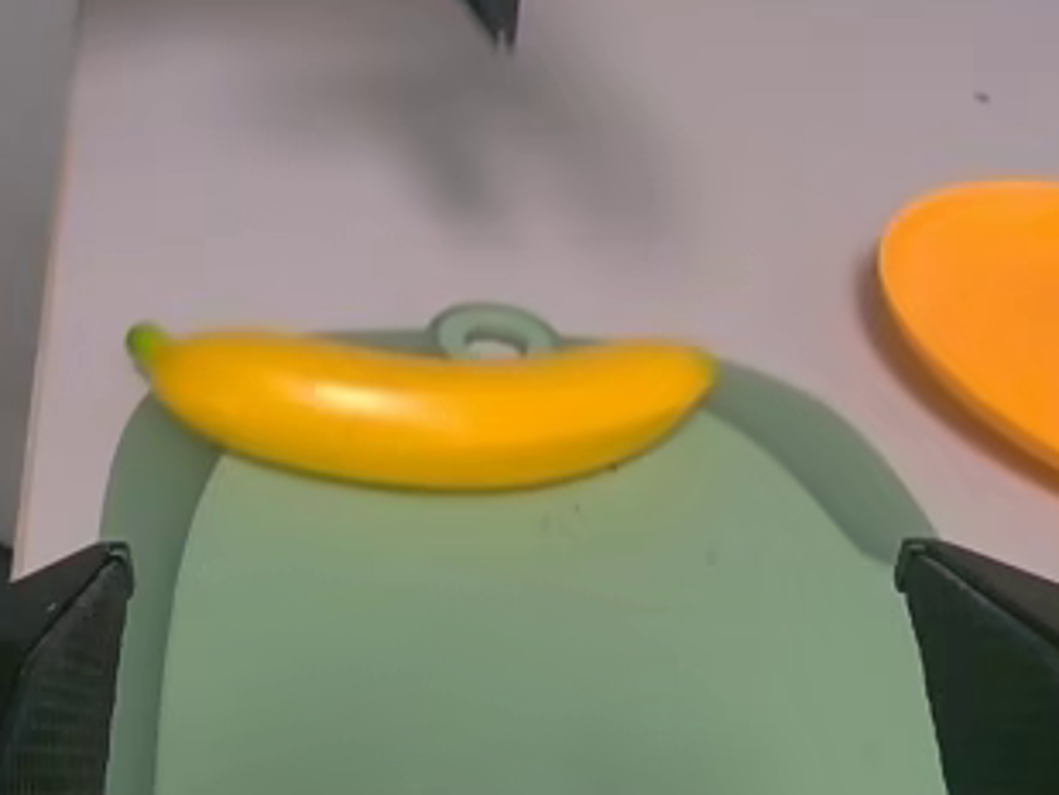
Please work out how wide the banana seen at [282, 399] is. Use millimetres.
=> It's about 34 mm across.
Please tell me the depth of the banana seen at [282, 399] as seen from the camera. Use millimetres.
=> The depth is 332 mm.
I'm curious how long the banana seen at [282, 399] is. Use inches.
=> 5.3 in or so.
